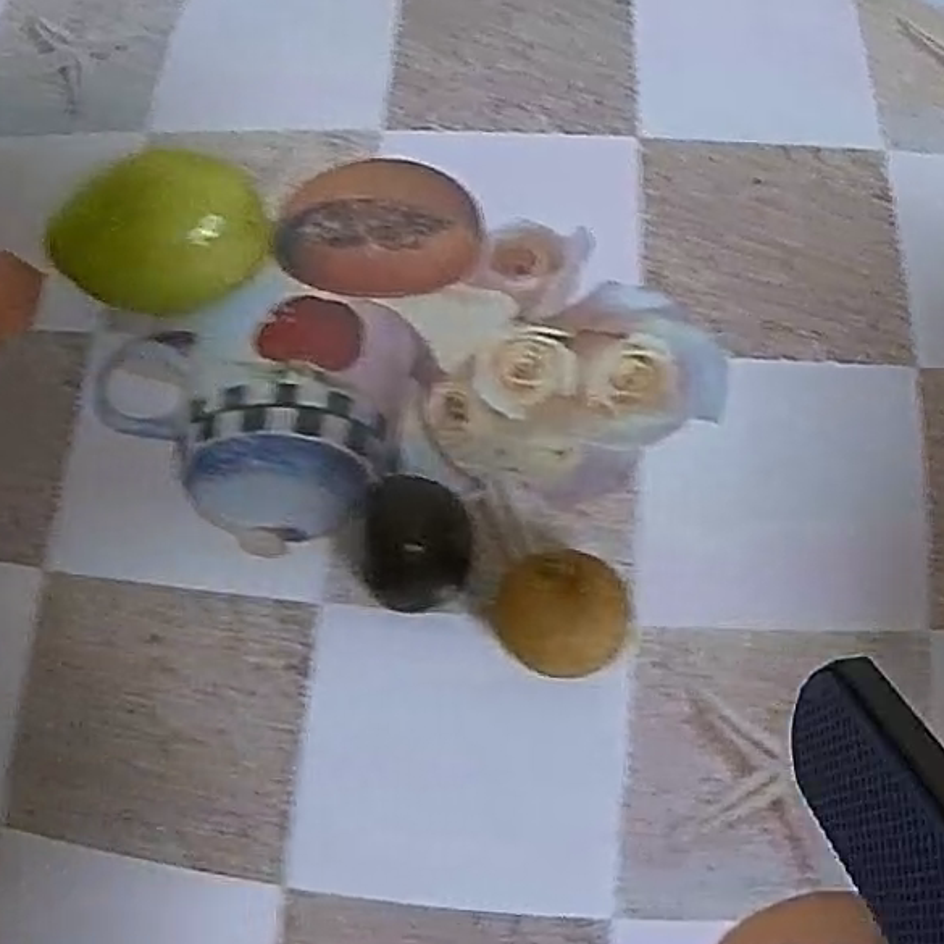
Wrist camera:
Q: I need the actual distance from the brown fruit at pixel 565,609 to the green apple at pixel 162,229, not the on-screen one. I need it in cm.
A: approx 12.0 cm
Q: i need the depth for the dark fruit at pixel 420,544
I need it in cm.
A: 19.3 cm or so.
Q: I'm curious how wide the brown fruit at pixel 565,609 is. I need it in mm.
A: Around 28 mm, I'd say.
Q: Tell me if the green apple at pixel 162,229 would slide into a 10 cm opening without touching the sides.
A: yep
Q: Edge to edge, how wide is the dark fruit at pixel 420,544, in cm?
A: Something like 2.4 cm.
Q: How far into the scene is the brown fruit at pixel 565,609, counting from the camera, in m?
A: Estimated at 0.182 m.
